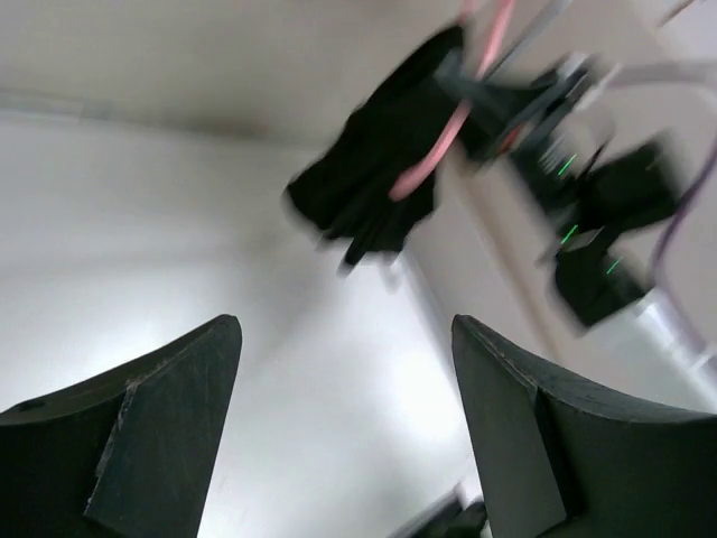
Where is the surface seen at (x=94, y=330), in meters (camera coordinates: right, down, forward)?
(-0.314, 0.064, 0.511)

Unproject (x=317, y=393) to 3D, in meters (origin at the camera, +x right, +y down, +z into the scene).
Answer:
(-0.065, 0.175, 0.646)

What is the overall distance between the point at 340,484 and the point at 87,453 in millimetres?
593

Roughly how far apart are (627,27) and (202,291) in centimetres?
76.9

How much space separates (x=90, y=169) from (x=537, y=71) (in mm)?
753

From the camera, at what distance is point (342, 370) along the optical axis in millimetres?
691

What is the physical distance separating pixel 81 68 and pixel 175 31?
13.8 cm

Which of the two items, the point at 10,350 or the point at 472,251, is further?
the point at 472,251

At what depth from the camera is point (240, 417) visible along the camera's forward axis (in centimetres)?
56.3

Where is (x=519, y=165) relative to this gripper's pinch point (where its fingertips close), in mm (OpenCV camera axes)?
(148, -115, 245)

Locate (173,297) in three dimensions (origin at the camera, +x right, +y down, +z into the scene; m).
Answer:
(-0.253, 0.030, 0.585)

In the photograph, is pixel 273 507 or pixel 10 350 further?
pixel 273 507

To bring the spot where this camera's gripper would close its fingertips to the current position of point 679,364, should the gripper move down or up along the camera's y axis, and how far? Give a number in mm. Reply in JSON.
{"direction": "down", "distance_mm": 58}

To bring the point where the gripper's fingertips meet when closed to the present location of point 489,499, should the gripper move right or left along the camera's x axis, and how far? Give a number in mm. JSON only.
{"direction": "right", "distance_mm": 37}

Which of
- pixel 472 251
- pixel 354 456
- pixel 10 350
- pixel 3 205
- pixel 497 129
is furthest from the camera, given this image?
pixel 472 251

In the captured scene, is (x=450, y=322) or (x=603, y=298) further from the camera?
(x=450, y=322)

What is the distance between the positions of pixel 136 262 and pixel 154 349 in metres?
0.121

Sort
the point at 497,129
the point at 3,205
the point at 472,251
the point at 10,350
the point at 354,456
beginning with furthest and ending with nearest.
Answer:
the point at 472,251 > the point at 354,456 > the point at 3,205 > the point at 10,350 > the point at 497,129

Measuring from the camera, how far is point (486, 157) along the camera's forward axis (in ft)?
1.274

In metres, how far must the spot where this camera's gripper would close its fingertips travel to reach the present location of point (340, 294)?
0.614

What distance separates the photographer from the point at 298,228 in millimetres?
778

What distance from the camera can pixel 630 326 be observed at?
37.3 centimetres

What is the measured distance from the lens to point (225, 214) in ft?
2.295

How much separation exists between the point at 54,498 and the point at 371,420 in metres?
0.649

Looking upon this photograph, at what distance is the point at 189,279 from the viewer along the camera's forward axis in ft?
2.005

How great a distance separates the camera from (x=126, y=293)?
0.553m

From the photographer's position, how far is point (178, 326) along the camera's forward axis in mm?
572
